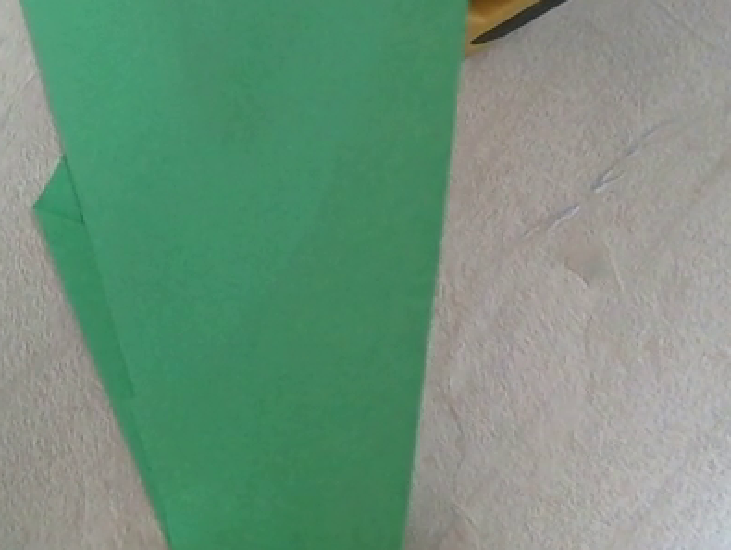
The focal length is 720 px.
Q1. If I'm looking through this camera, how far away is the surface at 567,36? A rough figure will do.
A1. 5 in

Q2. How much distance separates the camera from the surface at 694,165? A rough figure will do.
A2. 5 in

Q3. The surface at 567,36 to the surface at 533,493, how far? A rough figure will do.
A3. 3 in

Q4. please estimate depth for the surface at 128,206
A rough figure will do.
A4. 5 in

